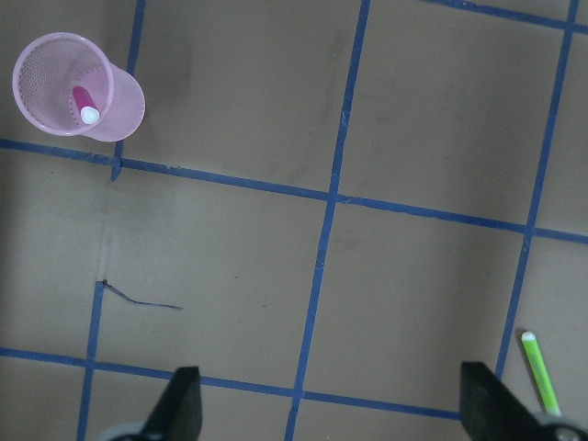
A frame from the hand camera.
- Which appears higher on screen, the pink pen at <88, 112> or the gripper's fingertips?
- In the picture, the pink pen at <88, 112> appears higher than the gripper's fingertips.
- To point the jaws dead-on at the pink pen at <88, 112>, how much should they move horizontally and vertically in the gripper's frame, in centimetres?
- You'd move 19.0cm left and 12.7cm up.
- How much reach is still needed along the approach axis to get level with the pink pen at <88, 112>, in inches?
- 8.6in.
